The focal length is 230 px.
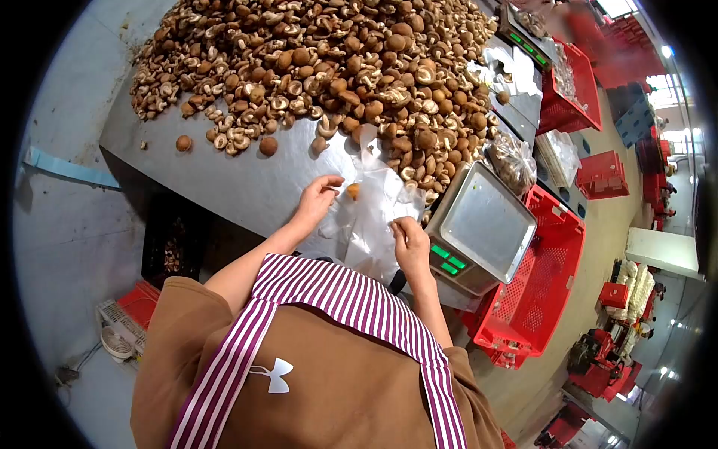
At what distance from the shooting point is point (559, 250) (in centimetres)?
81.0

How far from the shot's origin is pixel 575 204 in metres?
1.652

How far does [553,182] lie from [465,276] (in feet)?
5.787

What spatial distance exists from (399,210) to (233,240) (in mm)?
1186

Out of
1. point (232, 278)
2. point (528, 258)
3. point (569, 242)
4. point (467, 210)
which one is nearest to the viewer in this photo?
point (232, 278)

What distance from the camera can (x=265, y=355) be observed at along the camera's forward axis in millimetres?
178

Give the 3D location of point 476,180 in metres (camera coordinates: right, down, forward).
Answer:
(0.304, -0.117, 0.564)

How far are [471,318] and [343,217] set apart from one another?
1.983 feet

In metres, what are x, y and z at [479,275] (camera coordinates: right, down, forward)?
(0.356, 0.161, 0.634)

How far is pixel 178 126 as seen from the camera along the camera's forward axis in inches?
20.67

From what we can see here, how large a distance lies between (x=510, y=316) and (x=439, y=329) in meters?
0.890

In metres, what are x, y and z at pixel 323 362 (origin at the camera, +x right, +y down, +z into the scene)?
(-0.040, 0.136, 0.194)

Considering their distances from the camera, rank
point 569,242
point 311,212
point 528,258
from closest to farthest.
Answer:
1. point 311,212
2. point 569,242
3. point 528,258

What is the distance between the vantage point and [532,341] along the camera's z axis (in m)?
0.761

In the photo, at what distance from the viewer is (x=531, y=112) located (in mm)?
701

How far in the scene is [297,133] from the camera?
1.924 ft

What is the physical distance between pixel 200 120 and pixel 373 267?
2.328 feet

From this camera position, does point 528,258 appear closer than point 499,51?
No

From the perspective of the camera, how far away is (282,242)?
1.312 feet

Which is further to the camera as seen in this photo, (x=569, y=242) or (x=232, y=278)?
(x=569, y=242)

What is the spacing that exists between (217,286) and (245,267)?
2.46 inches

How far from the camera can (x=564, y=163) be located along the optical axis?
56.44 inches

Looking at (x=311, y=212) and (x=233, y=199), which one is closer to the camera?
(x=311, y=212)
